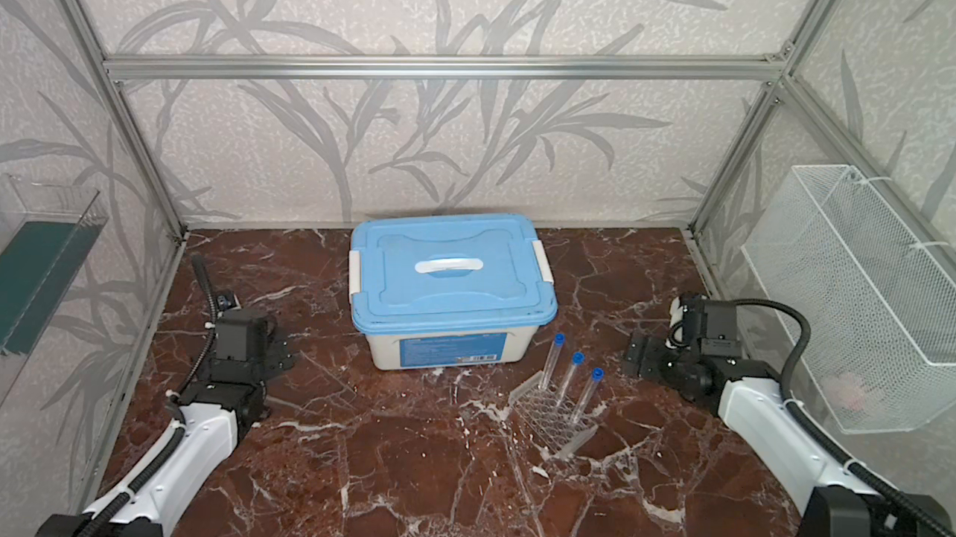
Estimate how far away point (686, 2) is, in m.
0.91
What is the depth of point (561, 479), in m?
0.88
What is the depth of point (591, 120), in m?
1.08
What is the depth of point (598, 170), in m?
1.18
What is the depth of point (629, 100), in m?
1.05
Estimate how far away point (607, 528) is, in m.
0.84
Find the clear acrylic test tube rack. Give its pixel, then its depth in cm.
(558, 428), 90.7 cm
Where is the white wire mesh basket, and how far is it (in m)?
(884, 337), 0.643 m
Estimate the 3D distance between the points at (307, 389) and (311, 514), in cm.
21.7
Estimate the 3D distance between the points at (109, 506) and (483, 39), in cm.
86.8
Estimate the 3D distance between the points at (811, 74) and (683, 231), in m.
0.41
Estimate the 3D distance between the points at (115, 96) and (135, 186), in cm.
19.3
